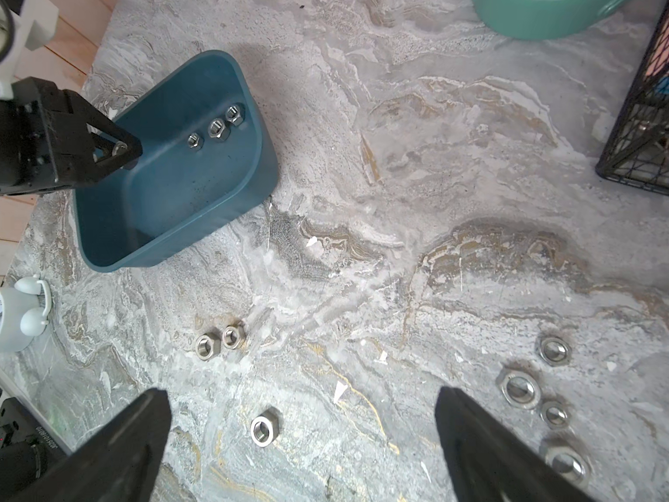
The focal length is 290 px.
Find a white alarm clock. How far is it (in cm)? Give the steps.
Pixel: (8, 319)
Opposite edges: (2, 287), (18, 350)
Size in the image = sqrt((18 - 2)^2 + (350 - 287)^2) = 65 px
Physical size ≈ 8.6 cm
Depth = focal length * physical size / size in the image = 290 * 8.6 / 65 = 38.4 cm
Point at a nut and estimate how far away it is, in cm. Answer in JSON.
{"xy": [206, 347], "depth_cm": 32.3}
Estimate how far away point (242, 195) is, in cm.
27.6
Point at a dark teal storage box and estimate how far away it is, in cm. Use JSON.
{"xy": [160, 205], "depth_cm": 38.2}
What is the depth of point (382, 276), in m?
0.272
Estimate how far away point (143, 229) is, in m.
0.384
